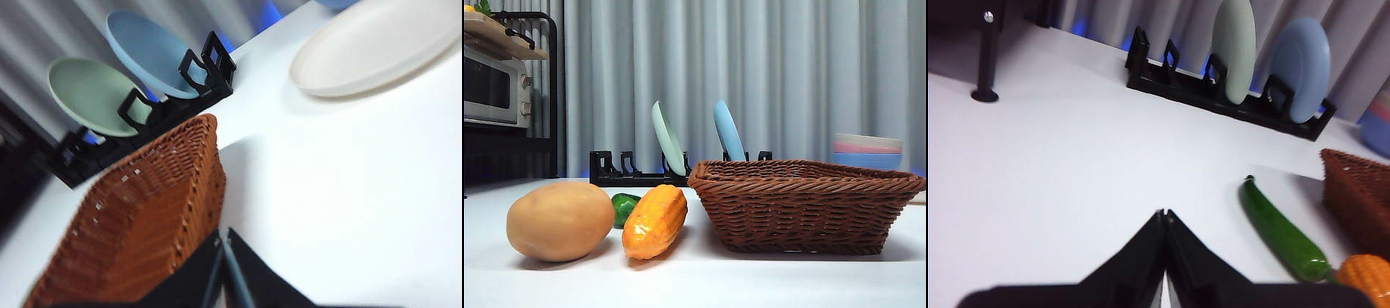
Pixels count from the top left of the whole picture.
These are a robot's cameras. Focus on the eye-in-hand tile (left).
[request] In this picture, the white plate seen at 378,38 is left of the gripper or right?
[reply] The answer is right.
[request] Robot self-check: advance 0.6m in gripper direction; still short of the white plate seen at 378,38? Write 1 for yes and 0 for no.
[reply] 0
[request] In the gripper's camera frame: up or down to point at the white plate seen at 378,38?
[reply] The gripper should go up.
